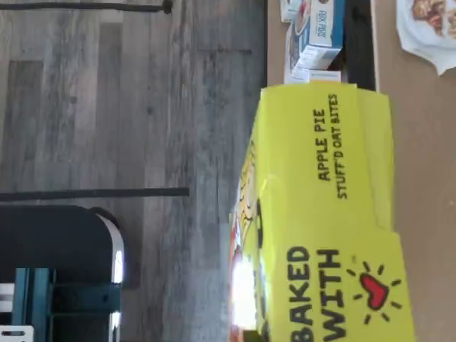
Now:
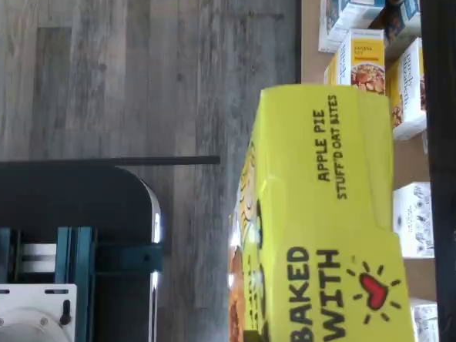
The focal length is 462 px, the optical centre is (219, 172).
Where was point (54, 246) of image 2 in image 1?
[12, 286]
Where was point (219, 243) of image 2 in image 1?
[188, 275]
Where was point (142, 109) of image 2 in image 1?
[113, 142]
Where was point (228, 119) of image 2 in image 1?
[197, 152]
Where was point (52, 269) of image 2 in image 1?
[10, 310]
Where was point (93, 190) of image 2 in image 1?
[54, 229]
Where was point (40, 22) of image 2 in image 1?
[12, 55]
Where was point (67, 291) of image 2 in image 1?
[24, 333]
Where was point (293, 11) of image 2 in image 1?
[260, 47]
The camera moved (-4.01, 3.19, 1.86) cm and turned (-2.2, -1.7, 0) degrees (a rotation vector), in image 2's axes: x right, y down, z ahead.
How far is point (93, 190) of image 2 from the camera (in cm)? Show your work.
Same point in image 1: (54, 229)
Lens distortion: small
With the camera's turn undone = (54, 229) rotated by (2.2, 1.7, 0) degrees = (70, 211)
Disparity in x = 70 - 93 = -23 px
Pixels from centre = 70 - 219 = -149 px
Depth = (focal length * move right - pixels from centre * move ahead) / disparity = (462 * (-4.01) - (-149) * 1.86) / (-23) = (-1852.62 - (-277.14)) / (-23) = -1575.48 / (-23) = 68.5 cm
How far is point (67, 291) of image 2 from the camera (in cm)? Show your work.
Same point in image 1: (24, 333)
Lens distortion: small
With the camera's turn undone = (24, 333) rotated by (2.2, 1.7, 0) degrees = (42, 312)
Disparity in x = 42 - 67 = -25 px
Pixels from centre = 42 - 219 = -177 px
Depth = (focal length * move right - pixels from centre * move ahead) / disparity = (462 * (-4.01) - (-177) * 1.86) / (-25) = (-1852.62 - (-329.22)) / (-25) = -1523.4 / (-25) = 60.9 cm
